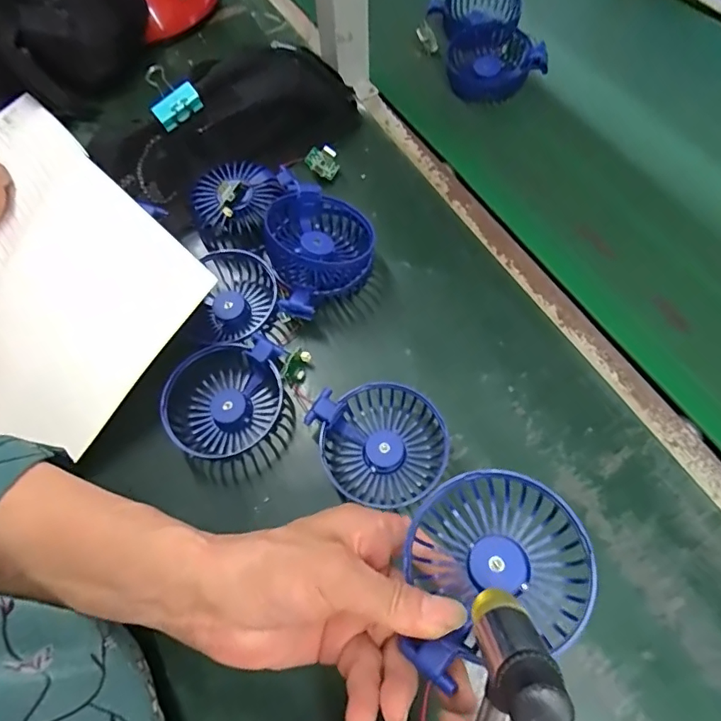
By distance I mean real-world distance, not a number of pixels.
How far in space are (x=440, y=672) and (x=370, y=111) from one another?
501mm

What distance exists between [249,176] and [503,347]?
0.891ft

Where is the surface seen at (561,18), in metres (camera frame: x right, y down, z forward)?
(0.349, -0.592, 0.858)

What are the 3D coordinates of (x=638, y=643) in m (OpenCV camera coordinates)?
(0.176, 0.179, 0.314)

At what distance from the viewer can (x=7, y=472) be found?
277 millimetres

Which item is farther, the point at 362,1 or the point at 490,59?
the point at 490,59

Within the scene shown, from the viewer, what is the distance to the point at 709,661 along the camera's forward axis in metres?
0.307

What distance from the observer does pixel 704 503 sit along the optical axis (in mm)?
345

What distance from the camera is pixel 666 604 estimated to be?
322mm

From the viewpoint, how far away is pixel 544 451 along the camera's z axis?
367 millimetres

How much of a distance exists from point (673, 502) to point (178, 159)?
0.498m

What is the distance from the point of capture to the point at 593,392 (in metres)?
0.382

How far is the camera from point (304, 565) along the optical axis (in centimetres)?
22.2

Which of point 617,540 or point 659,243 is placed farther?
point 659,243

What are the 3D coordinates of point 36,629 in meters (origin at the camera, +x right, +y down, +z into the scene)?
(-0.153, 0.127, 0.234)

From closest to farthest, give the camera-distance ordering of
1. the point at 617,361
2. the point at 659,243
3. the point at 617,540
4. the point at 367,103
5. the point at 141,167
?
the point at 617,540 < the point at 617,361 < the point at 141,167 < the point at 367,103 < the point at 659,243

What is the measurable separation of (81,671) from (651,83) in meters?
1.147

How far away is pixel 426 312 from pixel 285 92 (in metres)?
0.260

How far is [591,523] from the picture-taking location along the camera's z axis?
1.134ft

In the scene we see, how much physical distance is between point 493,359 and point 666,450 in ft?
0.457

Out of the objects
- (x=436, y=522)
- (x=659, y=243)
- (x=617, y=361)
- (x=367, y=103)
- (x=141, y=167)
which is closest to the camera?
(x=436, y=522)

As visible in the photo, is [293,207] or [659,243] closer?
[293,207]

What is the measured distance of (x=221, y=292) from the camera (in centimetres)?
43.0
